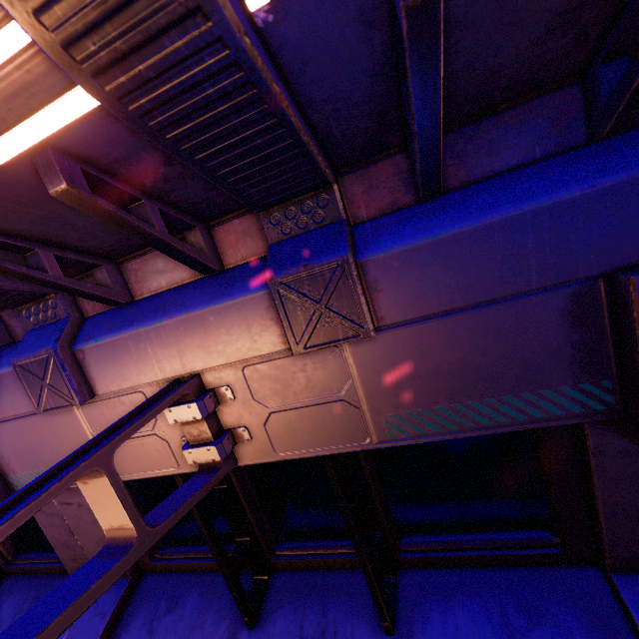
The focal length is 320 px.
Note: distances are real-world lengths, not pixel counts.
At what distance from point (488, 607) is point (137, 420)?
105 inches

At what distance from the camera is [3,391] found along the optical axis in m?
2.24

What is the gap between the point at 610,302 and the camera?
128 centimetres

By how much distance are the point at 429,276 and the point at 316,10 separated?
38.1 inches

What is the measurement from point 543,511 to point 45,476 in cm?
305

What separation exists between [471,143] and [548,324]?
0.84 metres

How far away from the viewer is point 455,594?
2354 millimetres

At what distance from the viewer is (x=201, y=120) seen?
0.91 metres

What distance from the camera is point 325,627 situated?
247 centimetres

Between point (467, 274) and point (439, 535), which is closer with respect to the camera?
point (467, 274)

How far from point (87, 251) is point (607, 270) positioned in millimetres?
2424

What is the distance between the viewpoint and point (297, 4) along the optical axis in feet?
2.51

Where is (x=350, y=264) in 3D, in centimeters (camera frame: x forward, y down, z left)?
(137, -24, -13)

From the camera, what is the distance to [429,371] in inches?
60.3

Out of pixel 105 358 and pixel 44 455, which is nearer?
pixel 105 358

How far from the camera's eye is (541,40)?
1024 millimetres

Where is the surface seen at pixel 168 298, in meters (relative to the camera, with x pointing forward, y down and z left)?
(1.86, -0.12, 0.88)

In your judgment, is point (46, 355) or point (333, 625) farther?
point (333, 625)

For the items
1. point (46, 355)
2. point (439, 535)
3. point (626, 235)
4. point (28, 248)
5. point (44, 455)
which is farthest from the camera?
point (439, 535)

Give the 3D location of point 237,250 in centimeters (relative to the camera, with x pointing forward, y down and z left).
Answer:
(174, -38, 45)

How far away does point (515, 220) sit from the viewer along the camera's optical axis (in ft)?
4.14

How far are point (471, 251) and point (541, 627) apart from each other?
252 centimetres

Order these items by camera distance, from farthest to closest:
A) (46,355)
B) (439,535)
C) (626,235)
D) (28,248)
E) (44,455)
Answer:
(439,535)
(44,455)
(46,355)
(28,248)
(626,235)
